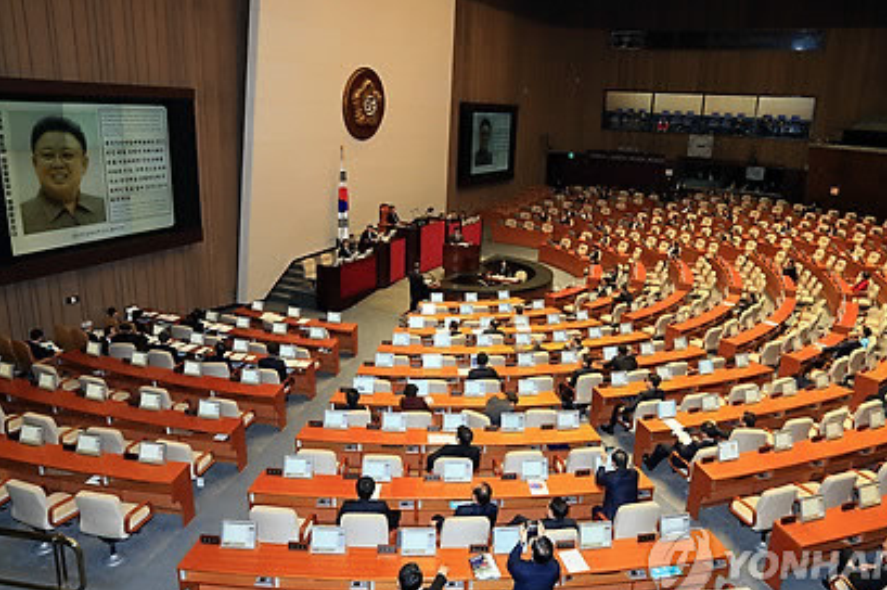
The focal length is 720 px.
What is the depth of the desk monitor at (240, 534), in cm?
735.2
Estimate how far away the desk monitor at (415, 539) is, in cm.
740.6
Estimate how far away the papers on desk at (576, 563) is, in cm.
750.8
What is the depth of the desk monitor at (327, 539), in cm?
735.5
